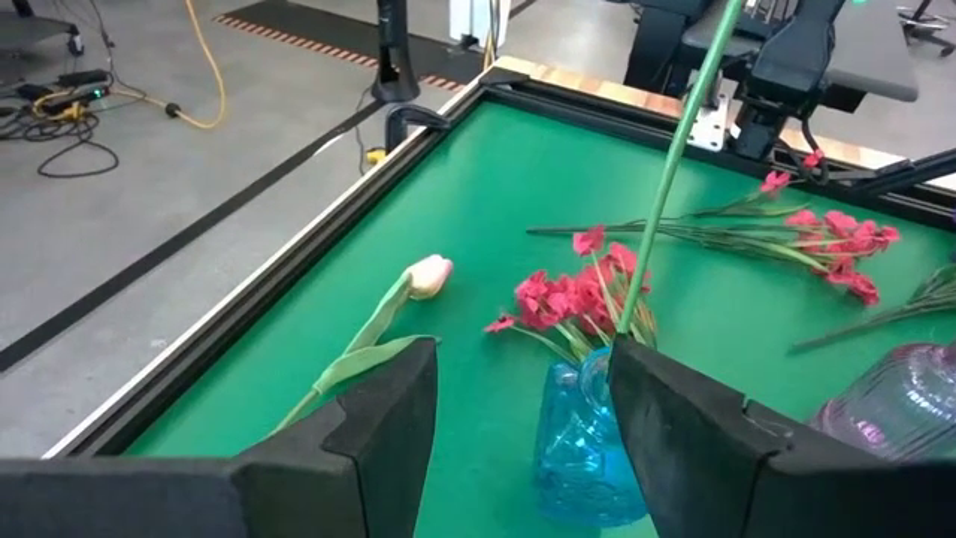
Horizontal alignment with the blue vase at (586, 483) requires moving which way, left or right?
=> Right.
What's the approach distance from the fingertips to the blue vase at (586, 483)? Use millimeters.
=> ~93 mm.
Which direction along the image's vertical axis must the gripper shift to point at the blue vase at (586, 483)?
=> Down.
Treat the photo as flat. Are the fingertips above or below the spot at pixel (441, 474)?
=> Above.
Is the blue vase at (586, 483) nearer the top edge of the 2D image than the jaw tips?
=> No.
